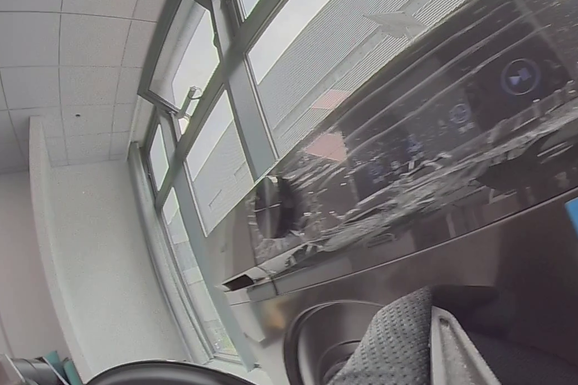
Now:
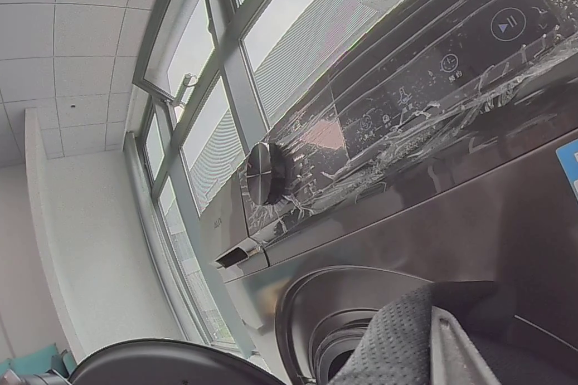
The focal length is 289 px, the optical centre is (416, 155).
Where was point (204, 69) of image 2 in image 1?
[209, 83]
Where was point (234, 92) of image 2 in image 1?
[238, 105]
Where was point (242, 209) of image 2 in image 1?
[248, 235]
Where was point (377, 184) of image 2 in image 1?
[386, 231]
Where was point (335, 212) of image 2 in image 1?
[345, 251]
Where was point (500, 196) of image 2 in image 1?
[510, 245]
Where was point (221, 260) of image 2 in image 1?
[227, 284]
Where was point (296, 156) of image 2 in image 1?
[304, 192]
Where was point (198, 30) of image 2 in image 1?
[203, 43]
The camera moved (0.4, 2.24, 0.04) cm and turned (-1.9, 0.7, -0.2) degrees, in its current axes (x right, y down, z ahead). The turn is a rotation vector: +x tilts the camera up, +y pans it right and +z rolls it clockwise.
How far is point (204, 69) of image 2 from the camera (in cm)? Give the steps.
Same point in image 1: (209, 83)
Lens distortion: too large to triangulate
Depth ≈ 172.5 cm
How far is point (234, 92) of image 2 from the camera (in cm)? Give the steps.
Same point in image 1: (238, 105)
Lens distortion: too large to triangulate
Depth ≈ 139.3 cm
